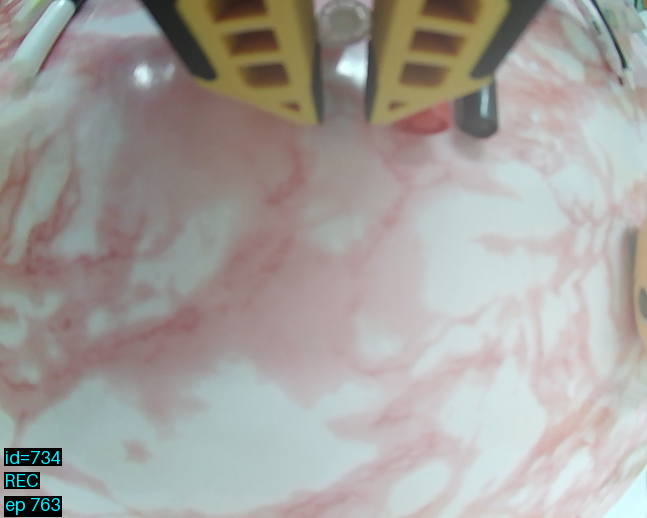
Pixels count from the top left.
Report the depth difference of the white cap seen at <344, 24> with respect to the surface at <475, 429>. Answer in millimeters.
-33
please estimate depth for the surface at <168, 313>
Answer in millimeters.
83
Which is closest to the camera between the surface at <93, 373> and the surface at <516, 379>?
surface at <93, 373>
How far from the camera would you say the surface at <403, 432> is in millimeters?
106
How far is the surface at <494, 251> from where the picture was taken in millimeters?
115
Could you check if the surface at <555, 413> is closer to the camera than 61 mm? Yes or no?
No.
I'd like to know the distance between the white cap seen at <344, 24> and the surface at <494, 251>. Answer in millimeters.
95
